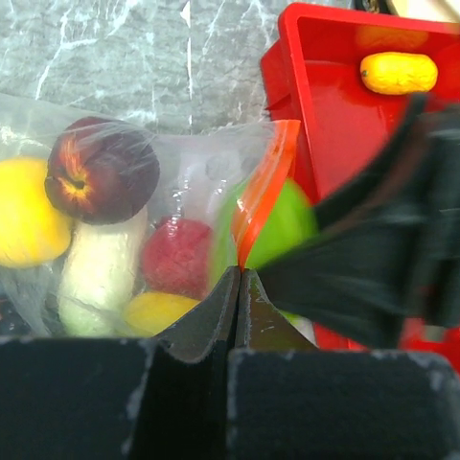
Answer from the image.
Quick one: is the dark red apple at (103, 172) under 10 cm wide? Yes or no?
yes

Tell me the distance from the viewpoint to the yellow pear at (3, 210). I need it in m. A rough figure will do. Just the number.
0.24

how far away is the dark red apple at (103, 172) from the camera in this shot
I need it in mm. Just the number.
263

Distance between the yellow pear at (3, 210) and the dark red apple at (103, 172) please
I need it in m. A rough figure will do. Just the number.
0.07

